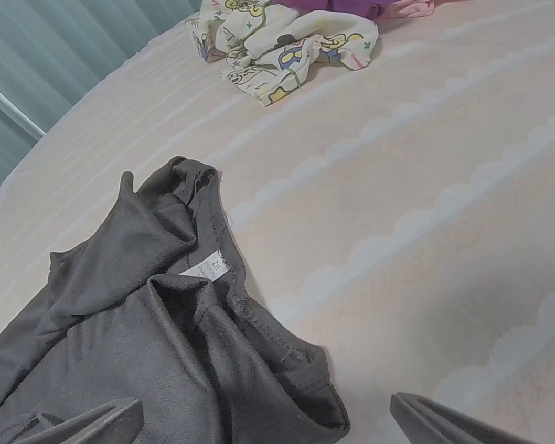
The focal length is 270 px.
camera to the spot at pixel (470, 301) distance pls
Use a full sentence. The depth of the spot at pixel (470, 301) is 106 millimeters.
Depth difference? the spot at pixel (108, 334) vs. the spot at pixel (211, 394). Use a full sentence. The offset in depth of the spot at pixel (108, 334) relative to the spot at pixel (211, 394) is 42 millimeters.
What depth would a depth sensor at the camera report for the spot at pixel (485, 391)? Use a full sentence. The distance between the lens and the spot at pixel (485, 391) is 82 millimeters.
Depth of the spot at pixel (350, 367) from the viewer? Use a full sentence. The z-distance from the camera to the spot at pixel (350, 367) is 109 millimeters.
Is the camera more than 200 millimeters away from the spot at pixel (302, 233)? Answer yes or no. no
